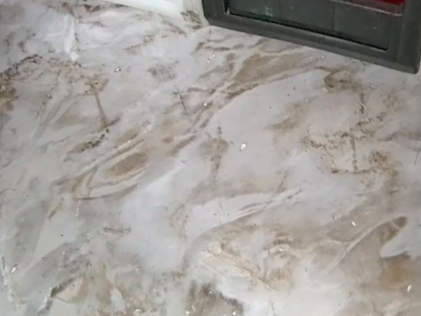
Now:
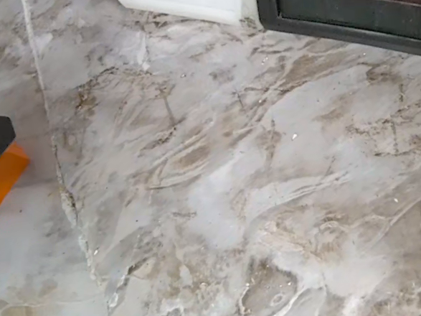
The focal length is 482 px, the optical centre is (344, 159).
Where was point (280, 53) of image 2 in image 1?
[229, 50]
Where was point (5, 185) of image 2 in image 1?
out of view
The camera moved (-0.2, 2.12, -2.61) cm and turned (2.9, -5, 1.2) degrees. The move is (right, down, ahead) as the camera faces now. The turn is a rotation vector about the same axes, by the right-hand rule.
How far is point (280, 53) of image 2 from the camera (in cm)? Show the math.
Match in image 1: (229, 50)
Lens distortion: small, but non-square pixels can throw off triangulation
Estimated depth ≈ 32.3 cm
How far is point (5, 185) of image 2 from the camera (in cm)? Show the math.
Match in image 1: out of view, so can't triangulate
Estimated depth ≈ 36.3 cm
